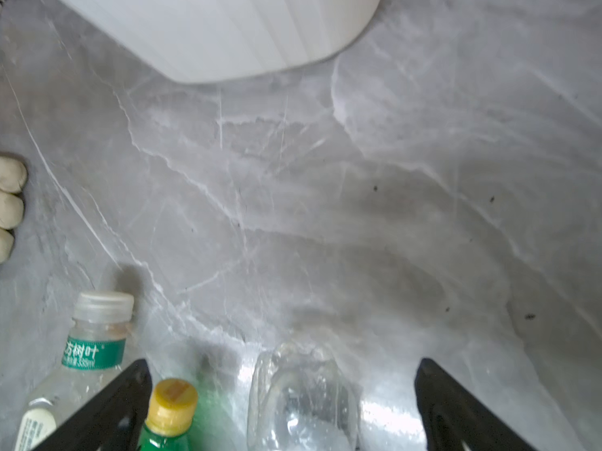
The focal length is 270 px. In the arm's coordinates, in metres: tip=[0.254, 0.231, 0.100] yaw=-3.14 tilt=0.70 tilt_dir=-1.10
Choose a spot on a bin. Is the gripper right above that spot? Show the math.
Bin: pixel (229, 21)
Spot straight below the gripper: (330, 324)
Offset right in the picture ≈ -0.040 m
Offset up in the picture ≈ 0.161 m
Picture right, in the arm's axes = (cos(yaw), sin(yaw)) = (cos(-3.14), sin(-3.14)) = (-1.000, -0.002)
Picture up, in the arm's axes = (-sin(yaw), cos(yaw)) = (0.002, -1.000)
Move = offset right × picture right + offset up × picture up = -0.040 × (-1.000, -0.002) + 0.161 × (0.002, -1.000) = (0.040, -0.161) m
Target = tip + move = (0.254, 0.231) + (0.040, -0.161) = (0.294, 0.070) m
Distance to move = √(0.040² + (-0.161)²) = 0.166 m
Lined up (within 0.02 m)? 0.166 ≥ 0.02, so no
